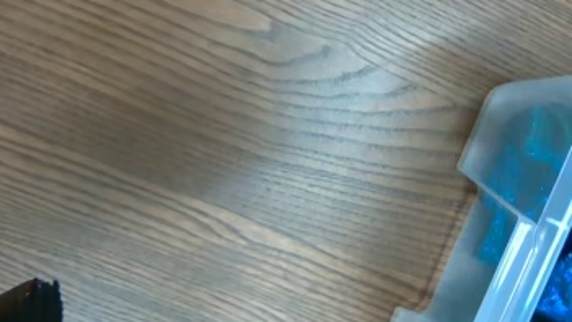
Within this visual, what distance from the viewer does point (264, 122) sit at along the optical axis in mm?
333

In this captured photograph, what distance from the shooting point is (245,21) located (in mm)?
321

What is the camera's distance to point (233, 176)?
0.338m

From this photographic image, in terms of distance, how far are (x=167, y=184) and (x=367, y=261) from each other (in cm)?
14.0

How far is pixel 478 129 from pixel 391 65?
73mm

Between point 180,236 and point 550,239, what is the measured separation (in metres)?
0.216

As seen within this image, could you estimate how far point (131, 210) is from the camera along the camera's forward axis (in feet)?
1.101

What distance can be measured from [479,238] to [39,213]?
278mm

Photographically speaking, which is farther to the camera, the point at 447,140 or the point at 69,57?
the point at 447,140

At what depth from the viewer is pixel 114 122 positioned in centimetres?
32.5

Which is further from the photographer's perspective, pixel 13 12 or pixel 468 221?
pixel 468 221

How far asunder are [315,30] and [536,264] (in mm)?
186

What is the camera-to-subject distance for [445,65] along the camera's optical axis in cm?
33.8

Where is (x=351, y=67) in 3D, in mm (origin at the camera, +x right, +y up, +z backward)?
(42, 60, -332)

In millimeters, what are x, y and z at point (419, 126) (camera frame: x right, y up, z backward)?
(88, 23, -344)

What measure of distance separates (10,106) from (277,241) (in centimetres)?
18.1

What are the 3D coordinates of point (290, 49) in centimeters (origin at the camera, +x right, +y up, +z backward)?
(0.3, 7.0, -32.6)

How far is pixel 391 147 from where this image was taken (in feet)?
1.130

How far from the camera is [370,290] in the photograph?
1.186 ft

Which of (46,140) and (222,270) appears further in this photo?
(222,270)

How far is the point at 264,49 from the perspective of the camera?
0.325 m
